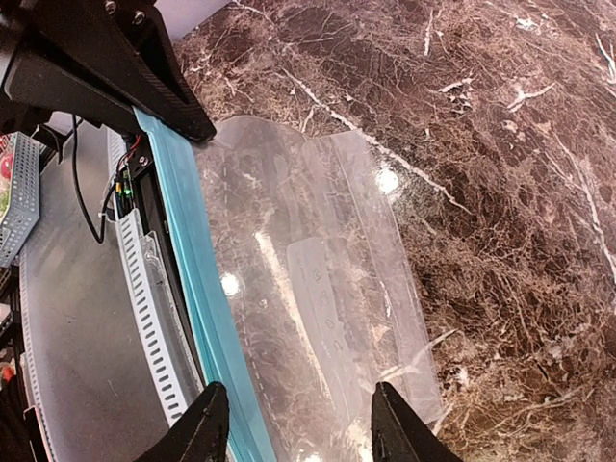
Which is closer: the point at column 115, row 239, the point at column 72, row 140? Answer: the point at column 115, row 239
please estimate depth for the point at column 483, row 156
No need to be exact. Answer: approx. 10 in
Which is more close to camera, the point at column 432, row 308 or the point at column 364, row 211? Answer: the point at column 432, row 308
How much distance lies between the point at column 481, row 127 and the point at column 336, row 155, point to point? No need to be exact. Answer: approx. 6 in
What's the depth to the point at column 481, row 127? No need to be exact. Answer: approx. 10 in
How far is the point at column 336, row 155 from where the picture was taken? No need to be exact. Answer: approx. 12 in
